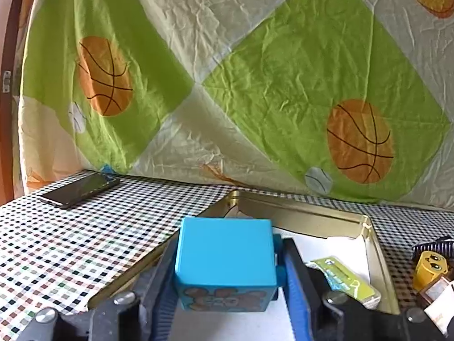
Question: Someone says the phone is farther from the camera than the blue toy cube at (225, 256). Are they right?
Answer: yes

Question: Suppose the picture is rotated 270 degrees counterclockwise. Is the phone then in the bottom or top half?
Answer: top

Question: If a robot that mixes up left and right were told to grab the one on the right in this view, which of the phone or the blue toy cube at (225, 256) would it grab?
Answer: the phone

Question: Suppose a lens blur is added that grows stronger with distance from the camera. Which of the phone or the blue toy cube at (225, 256) would be more blurred?
Answer: the phone

